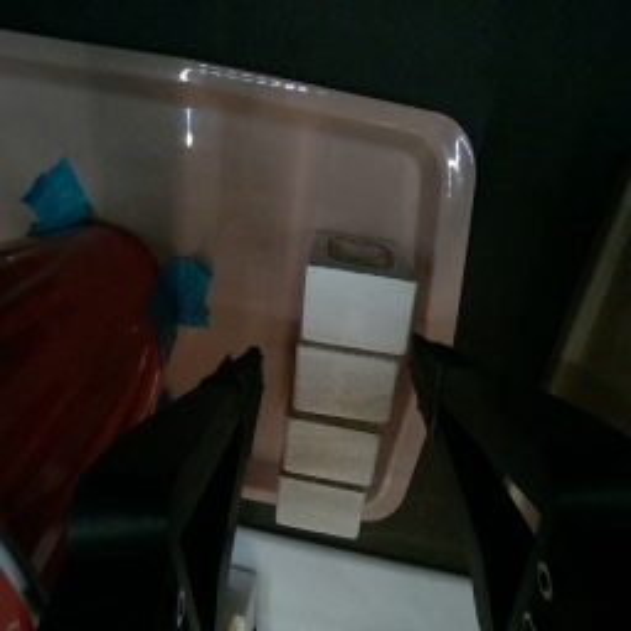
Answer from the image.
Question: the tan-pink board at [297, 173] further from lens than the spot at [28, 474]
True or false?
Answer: true

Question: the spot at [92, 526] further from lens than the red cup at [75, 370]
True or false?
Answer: false

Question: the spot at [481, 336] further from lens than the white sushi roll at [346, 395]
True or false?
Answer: true

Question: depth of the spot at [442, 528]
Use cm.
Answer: 20.6 cm

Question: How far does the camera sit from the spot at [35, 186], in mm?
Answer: 156 mm

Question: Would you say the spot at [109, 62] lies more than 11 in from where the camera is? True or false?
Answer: false

